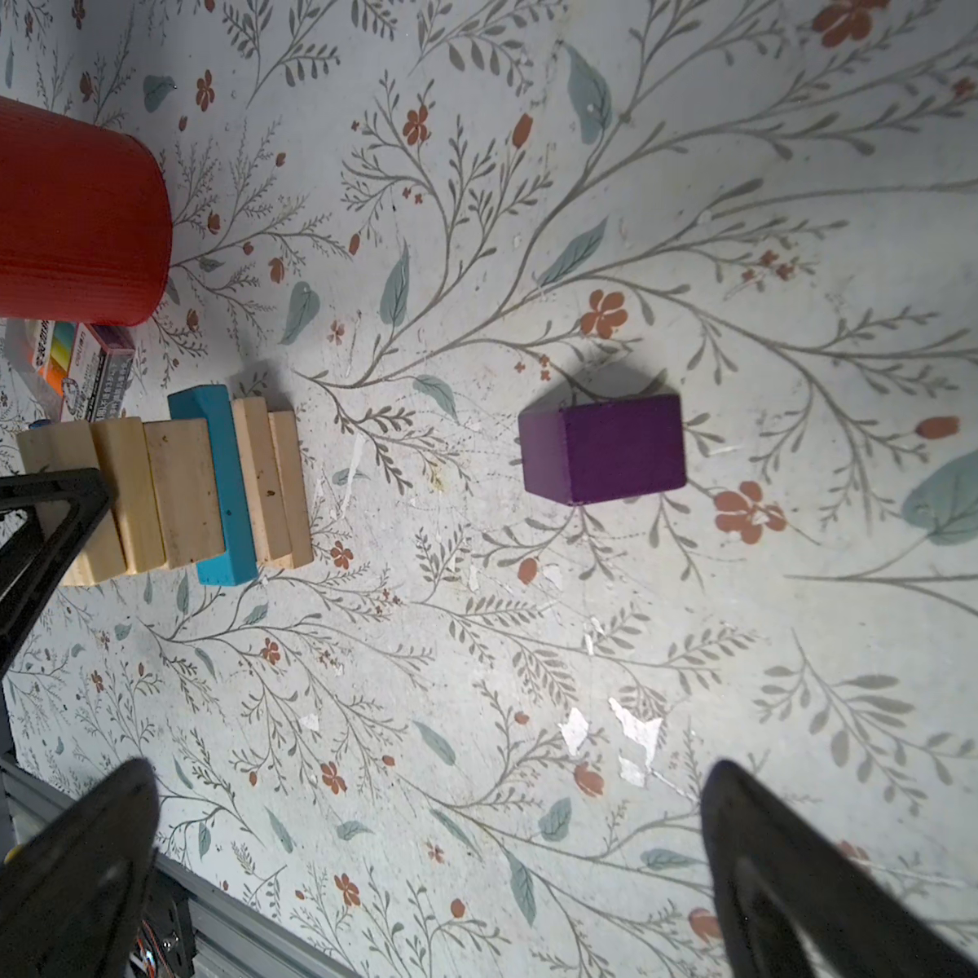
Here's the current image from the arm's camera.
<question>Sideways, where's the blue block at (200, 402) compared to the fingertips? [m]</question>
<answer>left by 0.103 m</answer>
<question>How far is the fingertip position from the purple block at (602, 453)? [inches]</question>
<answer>4.4 in</answer>
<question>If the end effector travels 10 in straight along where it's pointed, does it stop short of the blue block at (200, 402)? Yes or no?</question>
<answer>no</answer>
